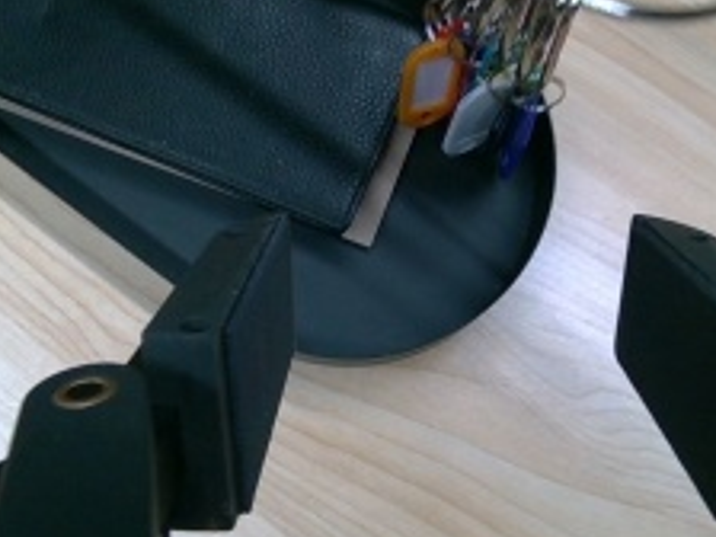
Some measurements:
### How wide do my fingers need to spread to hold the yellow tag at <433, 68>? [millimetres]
20 millimetres

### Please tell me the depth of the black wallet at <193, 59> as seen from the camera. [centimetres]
26.4 centimetres

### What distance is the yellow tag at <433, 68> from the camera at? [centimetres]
25.2 centimetres

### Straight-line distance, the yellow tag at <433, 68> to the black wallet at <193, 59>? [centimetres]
9.2 centimetres

